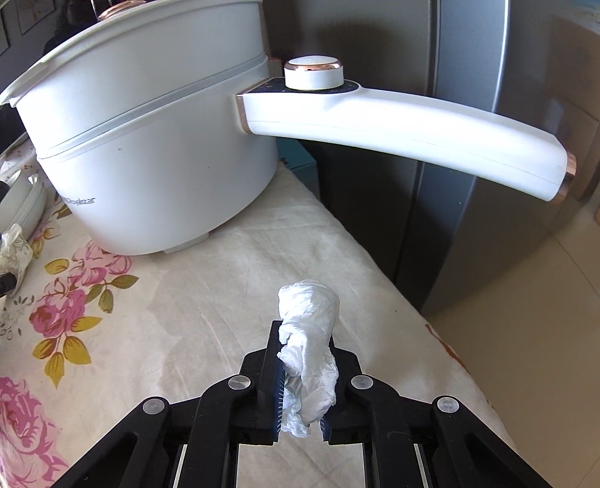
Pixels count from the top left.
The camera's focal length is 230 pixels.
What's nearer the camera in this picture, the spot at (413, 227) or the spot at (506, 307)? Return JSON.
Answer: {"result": "spot at (413, 227)"}
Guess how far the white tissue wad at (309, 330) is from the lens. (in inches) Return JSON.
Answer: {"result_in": 3.9}
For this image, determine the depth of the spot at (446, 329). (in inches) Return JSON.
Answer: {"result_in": 16.2}
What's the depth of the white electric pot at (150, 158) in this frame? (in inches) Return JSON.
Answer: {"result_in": 5.6}
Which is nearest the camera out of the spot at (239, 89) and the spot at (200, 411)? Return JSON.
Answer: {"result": "spot at (200, 411)"}
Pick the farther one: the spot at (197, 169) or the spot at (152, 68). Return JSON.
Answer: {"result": "spot at (197, 169)"}
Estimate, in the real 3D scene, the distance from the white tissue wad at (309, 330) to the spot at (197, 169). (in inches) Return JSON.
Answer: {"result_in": 5.2}
